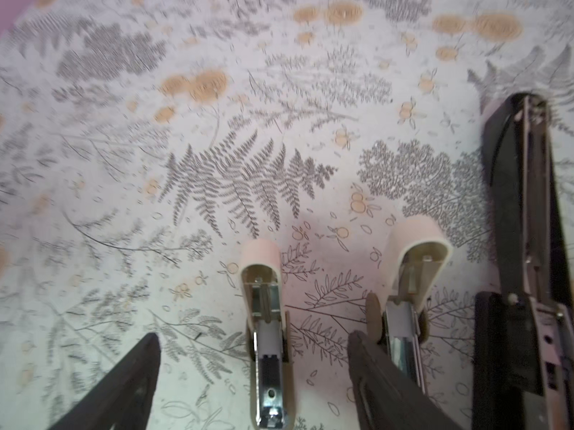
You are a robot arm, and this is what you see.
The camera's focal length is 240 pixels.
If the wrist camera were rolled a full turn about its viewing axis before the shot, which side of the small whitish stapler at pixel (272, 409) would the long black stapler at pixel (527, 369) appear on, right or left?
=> Right.
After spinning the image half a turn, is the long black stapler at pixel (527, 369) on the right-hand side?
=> No.
